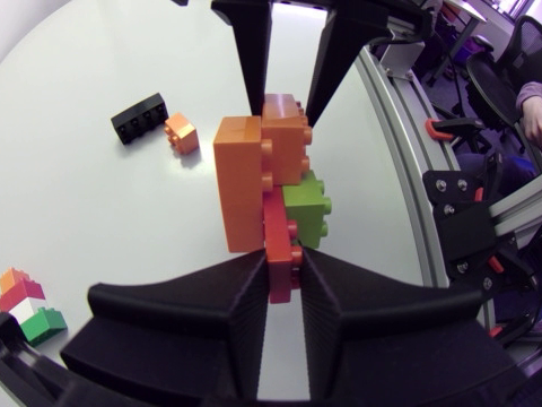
how far away is the point at (287, 321) from the camera in this shot
Roughly 211 mm.

between the small orange brick at (178, 133) and the red brick at (280, 251) which is further from camera
The small orange brick.

Estimate the true distance between the small orange brick at (178, 133) and the red brick at (280, 251).
Roughly 173 mm.

What is the true 3D distance from the black brick at (139, 117) to the point at (208, 209)?
Roughly 126 mm.

Would you say the black brick at (139, 117) sits under 200 mm away from the camera? Write 1 for yes and 0 for no.
0

I need the depth offset of the point at (208, 209) relative to the point at (243, 150), please.
Roughly 118 mm.

Which of the point at (221, 346) or the point at (104, 128) is the shorter distance from the camera?
The point at (221, 346).

